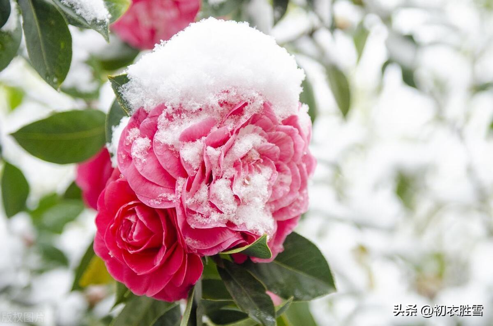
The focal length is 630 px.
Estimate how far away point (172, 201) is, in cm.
20.7
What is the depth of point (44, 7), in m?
0.229
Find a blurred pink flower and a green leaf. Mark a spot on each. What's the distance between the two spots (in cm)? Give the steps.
Blurred pink flower: pixel (93, 176), depth ≈ 28.6 cm
Green leaf: pixel (64, 137), depth ≈ 28.0 cm
Difference across the image ≈ 2.1 cm
Depth difference = 28.6 − 28.0 = 0.6 cm
Distance = √(difference across the image² + depth difference²) = √(2.1² + 0.6²) = 2.2 cm
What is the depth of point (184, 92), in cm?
21.3
